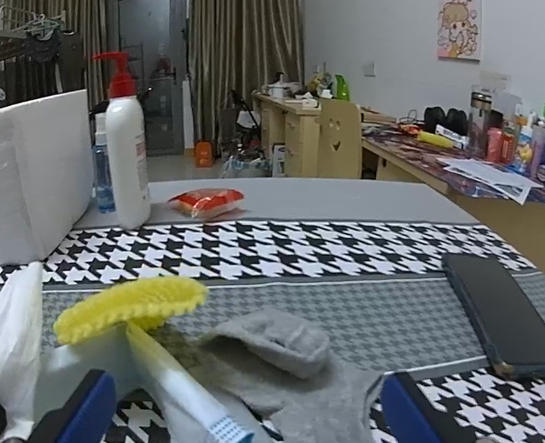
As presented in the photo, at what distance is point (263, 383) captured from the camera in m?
0.179

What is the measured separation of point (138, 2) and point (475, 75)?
3567 mm

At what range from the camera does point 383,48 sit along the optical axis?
6.229 feet

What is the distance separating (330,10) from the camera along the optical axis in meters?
2.642

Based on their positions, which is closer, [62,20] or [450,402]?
[450,402]

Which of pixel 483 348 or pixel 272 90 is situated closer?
pixel 483 348

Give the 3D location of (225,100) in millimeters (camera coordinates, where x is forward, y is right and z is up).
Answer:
(3584, -477, 1303)

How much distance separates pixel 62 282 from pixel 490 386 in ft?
1.164

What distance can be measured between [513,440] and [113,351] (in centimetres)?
23.6

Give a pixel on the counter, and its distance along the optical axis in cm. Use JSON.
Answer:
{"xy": [362, 242], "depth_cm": 36.5}

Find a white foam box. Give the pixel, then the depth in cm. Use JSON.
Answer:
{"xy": [2, 184], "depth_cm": 25.7}

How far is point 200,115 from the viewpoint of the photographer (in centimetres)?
361.3

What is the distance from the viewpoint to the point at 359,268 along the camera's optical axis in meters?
0.315

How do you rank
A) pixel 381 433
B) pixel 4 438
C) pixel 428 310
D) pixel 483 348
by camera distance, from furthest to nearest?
pixel 428 310 → pixel 483 348 → pixel 381 433 → pixel 4 438

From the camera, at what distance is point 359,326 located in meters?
0.241

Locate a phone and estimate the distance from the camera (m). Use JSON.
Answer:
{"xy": [499, 316], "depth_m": 0.232}

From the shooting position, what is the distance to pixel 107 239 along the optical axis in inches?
13.71

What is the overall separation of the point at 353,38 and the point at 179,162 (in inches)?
86.35

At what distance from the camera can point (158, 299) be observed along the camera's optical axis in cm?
14.8

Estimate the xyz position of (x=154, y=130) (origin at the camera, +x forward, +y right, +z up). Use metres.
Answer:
(3.803, -1.327, 1.089)
